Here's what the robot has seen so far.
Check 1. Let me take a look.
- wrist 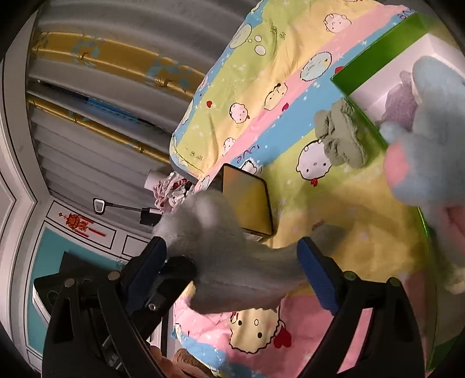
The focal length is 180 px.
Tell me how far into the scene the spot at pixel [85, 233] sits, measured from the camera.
Roughly 71.4 inches

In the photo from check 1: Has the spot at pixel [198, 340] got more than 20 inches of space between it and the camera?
No

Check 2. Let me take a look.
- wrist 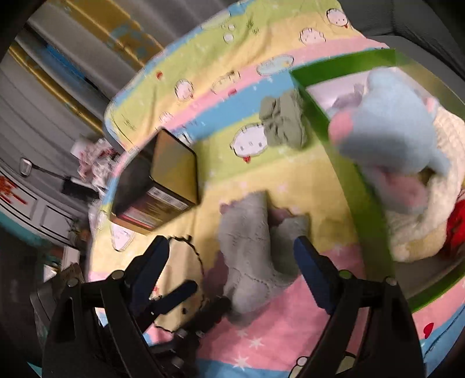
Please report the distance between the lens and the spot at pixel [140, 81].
Roughly 19.4 inches

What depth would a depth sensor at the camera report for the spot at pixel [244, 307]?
Roughly 4.7 inches

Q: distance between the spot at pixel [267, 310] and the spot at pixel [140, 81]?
Roughly 28.5 inches

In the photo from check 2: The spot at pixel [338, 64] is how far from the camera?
Roughly 6.4 inches

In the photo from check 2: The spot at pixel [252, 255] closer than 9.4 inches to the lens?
Yes

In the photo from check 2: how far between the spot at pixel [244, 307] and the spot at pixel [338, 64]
Roughly 11.7 inches

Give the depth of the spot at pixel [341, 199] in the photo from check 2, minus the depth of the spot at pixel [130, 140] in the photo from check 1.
-38.7 inches

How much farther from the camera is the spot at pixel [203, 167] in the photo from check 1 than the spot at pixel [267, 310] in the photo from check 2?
23.8 inches

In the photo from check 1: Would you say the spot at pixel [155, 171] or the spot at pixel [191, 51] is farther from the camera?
The spot at pixel [155, 171]

